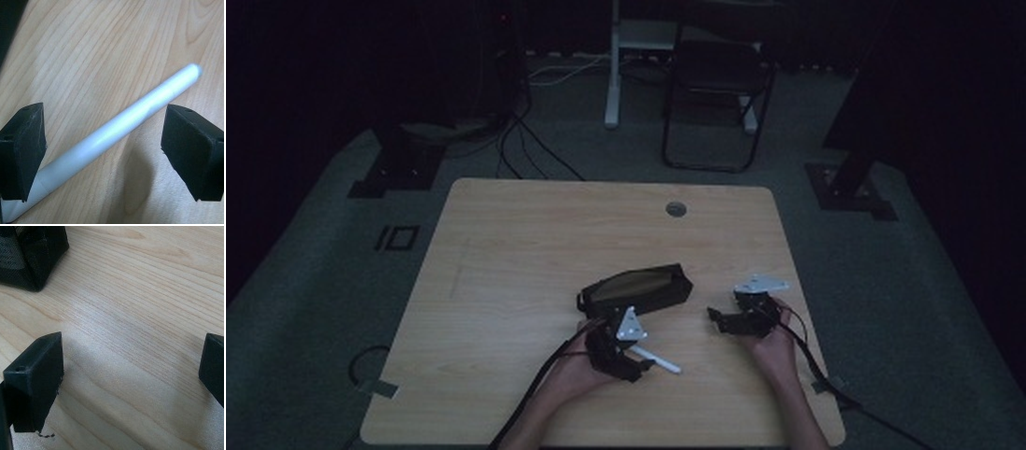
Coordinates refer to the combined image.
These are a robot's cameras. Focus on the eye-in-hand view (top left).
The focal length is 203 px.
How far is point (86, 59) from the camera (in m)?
0.145
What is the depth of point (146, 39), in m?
0.153
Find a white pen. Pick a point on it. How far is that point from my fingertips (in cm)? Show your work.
Where the fingertips would meet: pixel (103, 125), depth ≈ 11.4 cm
White pen: pixel (112, 135), depth ≈ 11.7 cm
Ahead = object depth − fingertip depth = 11.7 − 11.4 = 0.3 cm
Right of the fingertips ≈ 0.6 cm
Down from the fingertips ≈ 0.6 cm
Total distance = √(ahead² + right² + down²) = √(0.3² + 0.6² + 0.6²) = 0.9 cm
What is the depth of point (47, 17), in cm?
16.3
